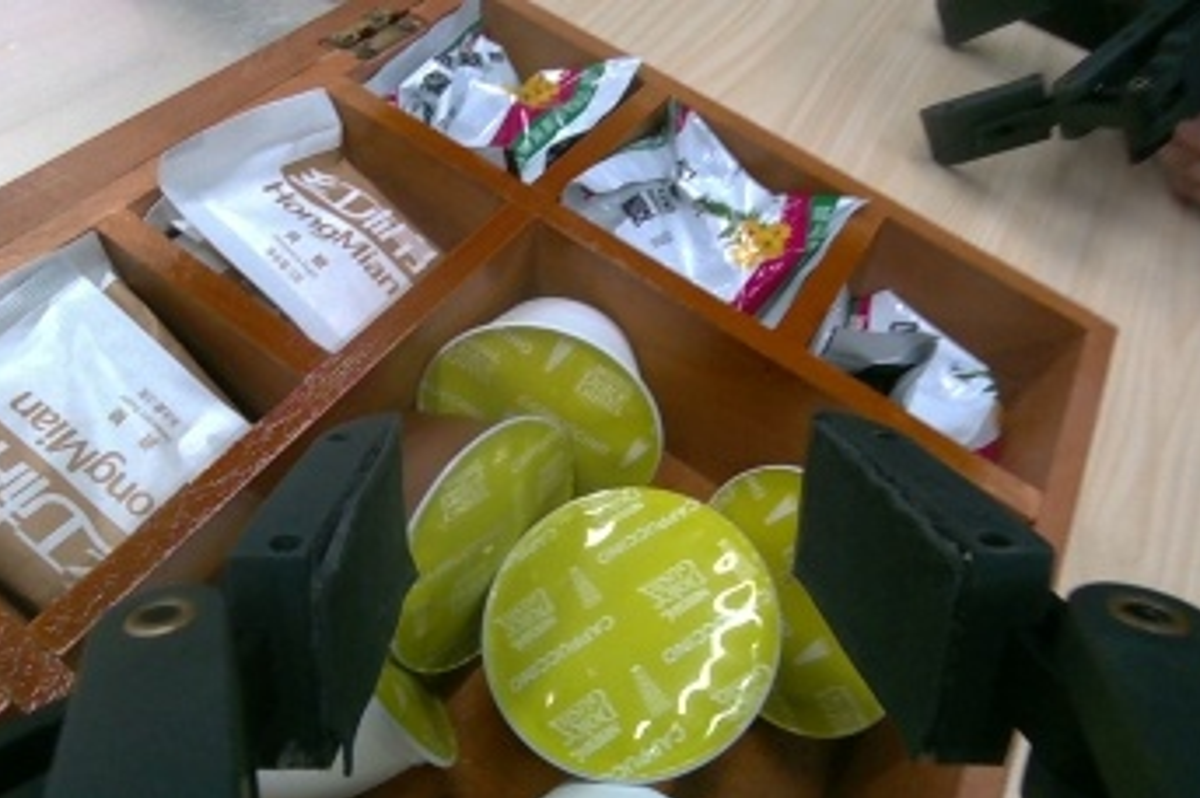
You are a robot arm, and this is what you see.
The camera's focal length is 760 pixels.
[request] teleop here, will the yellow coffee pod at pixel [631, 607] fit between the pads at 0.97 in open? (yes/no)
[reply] No.
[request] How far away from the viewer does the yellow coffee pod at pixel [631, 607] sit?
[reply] 13.6 cm.
